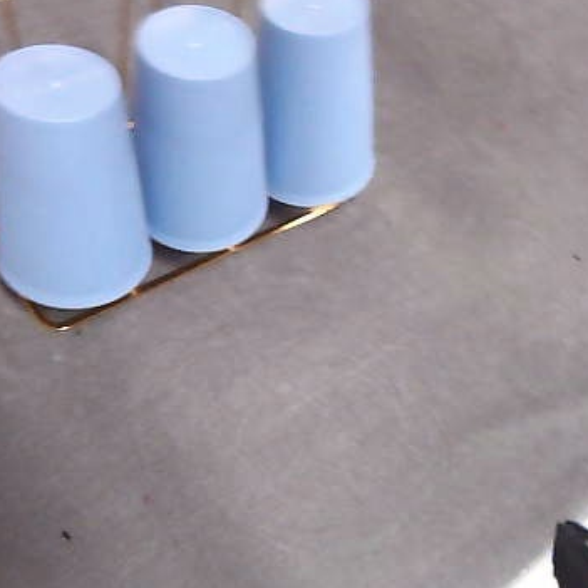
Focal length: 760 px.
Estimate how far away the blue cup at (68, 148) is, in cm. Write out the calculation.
Actual size ≈ 12.7 cm
Edge pixels: (64, 46), (75, 307)
Size in the image = √((75 - 64)² + (307 - 46)²) = 261 px
Distance = focal length × actual size / size in the image = 760 × 12.7 / 261 = 37.0 cm
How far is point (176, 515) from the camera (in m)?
0.40
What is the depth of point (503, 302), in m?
0.51
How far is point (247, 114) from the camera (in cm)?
39.2
